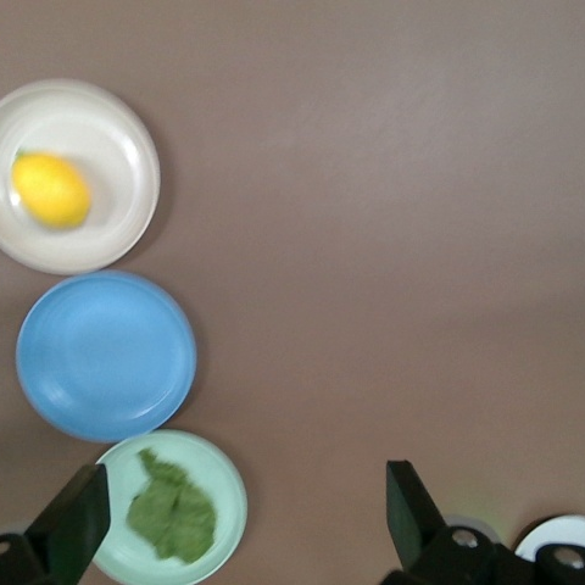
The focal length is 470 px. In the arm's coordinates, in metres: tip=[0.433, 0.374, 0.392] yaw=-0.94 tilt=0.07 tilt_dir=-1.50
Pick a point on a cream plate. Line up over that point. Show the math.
Cream plate: pixel (111, 140)
Going straight down, the gripper lands at: (248, 295)
Offset right in the image: about -0.144 m
Offset up in the image: about 0.174 m
Image right, in the arm's axes = (cos(yaw), sin(yaw)) = (cos(-0.94), sin(-0.94)) = (0.590, -0.808)
Image up, in the arm's axes = (-sin(yaw), cos(yaw)) = (0.808, 0.590)
Move = offset right * image right + offset up * image up = -0.144 * (0.590, -0.808) + 0.174 * (0.808, 0.590) = (0.056, 0.219) m
Goal = tip + move = (0.433, 0.374) + (0.056, 0.219) = (0.489, 0.593) m
Length of the move = sqrt(0.056^2 + 0.219^2) = 0.226 m
Lined up to begin with (within 0.02 m)? 0.226 >= 0.02, so no
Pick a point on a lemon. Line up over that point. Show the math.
Lemon: pixel (51, 191)
Going straight down, the gripper lands at: (248, 295)
Offset right in the image: about -0.199 m
Offset up in the image: about 0.117 m
Image right, in the arm's axes = (cos(yaw), sin(yaw)) = (cos(-0.94), sin(-0.94)) = (0.590, -0.808)
Image up, in the arm's axes = (-sin(yaw), cos(yaw)) = (0.808, 0.590)
Move = offset right * image right + offset up * image up = -0.199 * (0.590, -0.808) + 0.117 * (0.808, 0.590) = (-0.023, 0.230) m
Goal = tip + move = (0.433, 0.374) + (-0.023, 0.230) = (0.410, 0.604) m
Length of the move = sqrt((-0.023)^2 + 0.230^2) = 0.231 m
Lined up to begin with (within 0.02 m)? 0.231 >= 0.02, so no
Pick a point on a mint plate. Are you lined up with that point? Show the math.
Mint plate: pixel (217, 478)
Going straight down, the gripper lands at: (248, 295)
Offset right in the image: about -0.042 m
Offset up in the image: about -0.223 m
Image right, in the arm's axes = (cos(yaw), sin(yaw)) = (cos(-0.94), sin(-0.94)) = (0.590, -0.808)
Image up, in the arm's axes = (-sin(yaw), cos(yaw)) = (0.808, 0.590)
Move = offset right * image right + offset up * image up = -0.042 * (0.590, -0.808) + (-0.223) * (0.808, 0.590) = (-0.205, -0.098) m
Goal = tip + move = (0.433, 0.374) + (-0.205, -0.098) = (0.228, 0.276) m
Length of the move = sqrt((-0.205)^2 + (-0.098)^2) = 0.227 m
Lined up (within 0.02 m)? 0.227 >= 0.02, so no
